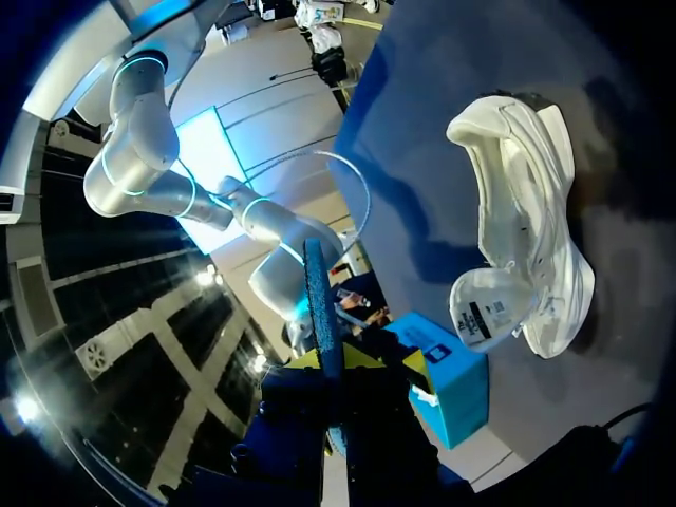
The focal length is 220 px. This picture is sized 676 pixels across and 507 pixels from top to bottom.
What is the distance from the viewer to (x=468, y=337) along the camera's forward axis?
0.14 m

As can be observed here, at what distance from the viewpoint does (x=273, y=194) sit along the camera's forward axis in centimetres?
197.1

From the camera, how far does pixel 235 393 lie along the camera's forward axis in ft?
14.71

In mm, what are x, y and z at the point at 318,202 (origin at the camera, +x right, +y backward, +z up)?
(-169, -2104, 544)

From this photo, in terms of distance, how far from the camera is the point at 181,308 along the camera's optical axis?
4116 millimetres

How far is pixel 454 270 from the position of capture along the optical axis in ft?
1.31

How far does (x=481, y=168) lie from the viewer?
0.512ft

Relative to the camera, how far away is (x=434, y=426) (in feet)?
1.60

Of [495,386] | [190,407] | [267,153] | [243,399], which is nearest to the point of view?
[495,386]

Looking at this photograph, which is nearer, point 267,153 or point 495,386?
point 495,386

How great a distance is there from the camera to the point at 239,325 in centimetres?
615.7

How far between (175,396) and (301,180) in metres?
4.30

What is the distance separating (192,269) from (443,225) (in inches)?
243.03

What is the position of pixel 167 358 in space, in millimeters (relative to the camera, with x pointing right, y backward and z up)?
(-3250, -3073, -1925)

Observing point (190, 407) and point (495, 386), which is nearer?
point (495, 386)

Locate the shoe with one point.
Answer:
(529, 242)

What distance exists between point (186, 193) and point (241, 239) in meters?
1.71

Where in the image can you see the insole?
(320,307)

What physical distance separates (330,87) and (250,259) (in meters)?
1.98
